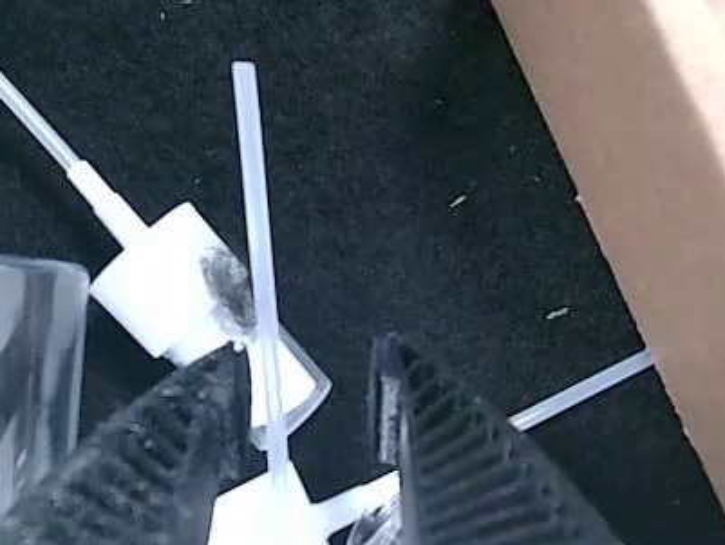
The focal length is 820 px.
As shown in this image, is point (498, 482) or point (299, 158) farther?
point (299, 158)

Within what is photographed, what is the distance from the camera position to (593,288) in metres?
0.160

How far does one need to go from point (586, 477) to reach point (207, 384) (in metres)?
0.079

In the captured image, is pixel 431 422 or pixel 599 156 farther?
pixel 599 156

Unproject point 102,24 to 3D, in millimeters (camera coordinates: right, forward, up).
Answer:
(-50, 154, 47)

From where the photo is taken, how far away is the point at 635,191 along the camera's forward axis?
134 millimetres

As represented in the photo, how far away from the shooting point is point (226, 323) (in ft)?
0.462

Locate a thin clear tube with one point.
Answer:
(255, 203)

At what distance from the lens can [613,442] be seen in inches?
6.26

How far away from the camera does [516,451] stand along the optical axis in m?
0.107

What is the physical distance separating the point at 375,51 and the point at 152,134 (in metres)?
0.046

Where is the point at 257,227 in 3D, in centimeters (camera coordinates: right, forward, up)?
(-2.0, 15.4, 0.9)

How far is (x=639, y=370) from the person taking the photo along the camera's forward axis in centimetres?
16.0

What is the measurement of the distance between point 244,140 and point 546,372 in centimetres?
7.3

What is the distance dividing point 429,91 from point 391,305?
4.2cm

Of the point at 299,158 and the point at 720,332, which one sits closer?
the point at 720,332

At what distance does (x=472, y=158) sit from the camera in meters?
0.159

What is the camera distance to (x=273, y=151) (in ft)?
0.512
